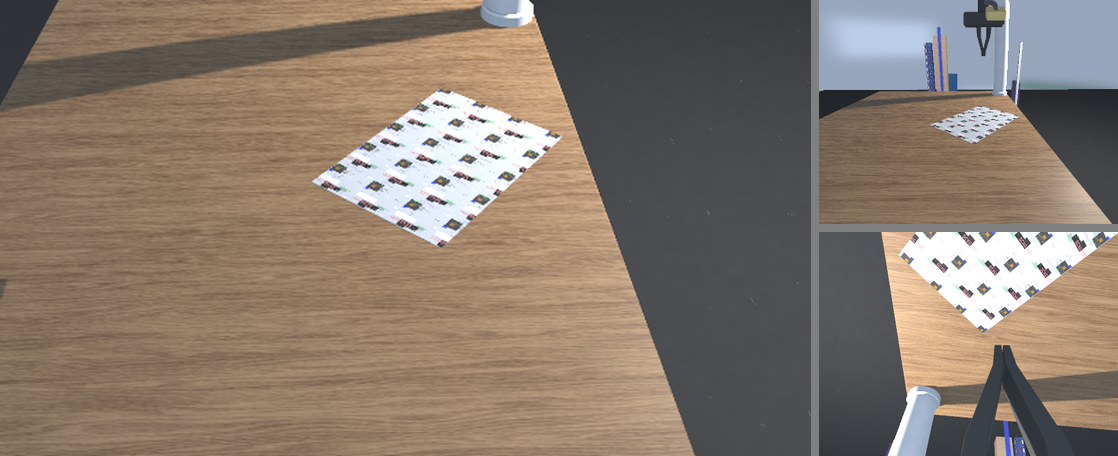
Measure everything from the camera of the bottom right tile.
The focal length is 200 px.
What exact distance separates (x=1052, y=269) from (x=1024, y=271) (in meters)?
0.05

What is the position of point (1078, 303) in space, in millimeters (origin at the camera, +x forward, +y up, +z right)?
(358, 76, 208)

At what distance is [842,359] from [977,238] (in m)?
1.81

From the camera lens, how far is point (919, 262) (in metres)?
0.34

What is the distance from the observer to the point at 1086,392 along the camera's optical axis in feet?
1.65

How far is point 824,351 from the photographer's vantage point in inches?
65.99

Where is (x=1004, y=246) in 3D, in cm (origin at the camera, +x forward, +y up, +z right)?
(31.0, 15.6, 5.8)

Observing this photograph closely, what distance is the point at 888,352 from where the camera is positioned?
1.64 meters

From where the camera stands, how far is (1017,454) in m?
2.18

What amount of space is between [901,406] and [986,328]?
1.96 metres

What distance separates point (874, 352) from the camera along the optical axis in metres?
1.65

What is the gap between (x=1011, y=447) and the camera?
2254 mm

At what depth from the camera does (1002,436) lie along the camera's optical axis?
2.35 m

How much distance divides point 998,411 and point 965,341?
0.27 meters

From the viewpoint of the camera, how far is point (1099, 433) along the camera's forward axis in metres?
2.20

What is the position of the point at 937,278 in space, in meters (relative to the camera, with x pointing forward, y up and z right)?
(0.349, 0.116, -0.055)
